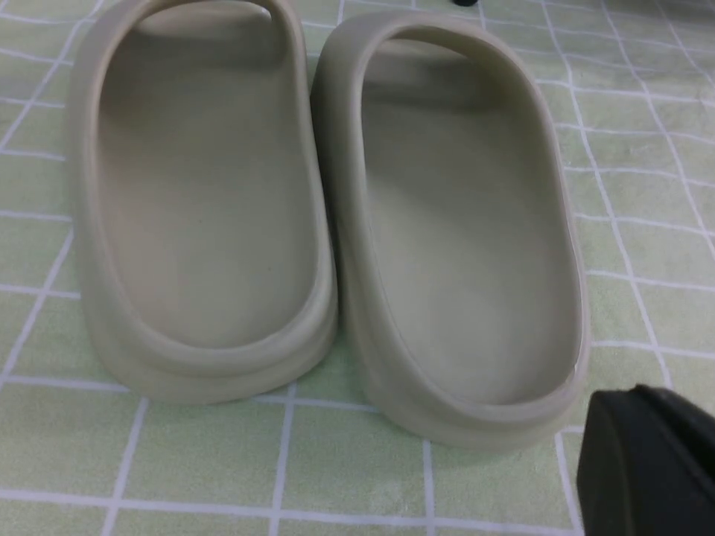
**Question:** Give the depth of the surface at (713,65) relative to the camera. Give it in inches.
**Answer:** 17 in

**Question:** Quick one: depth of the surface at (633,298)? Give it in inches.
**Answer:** 11 in

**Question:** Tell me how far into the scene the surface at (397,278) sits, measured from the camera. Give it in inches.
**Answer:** 10 in

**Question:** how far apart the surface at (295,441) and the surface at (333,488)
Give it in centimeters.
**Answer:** 2 cm

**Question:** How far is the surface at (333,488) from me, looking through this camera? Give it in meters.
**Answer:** 0.21 m

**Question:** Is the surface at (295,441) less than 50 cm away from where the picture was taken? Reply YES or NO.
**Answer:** YES

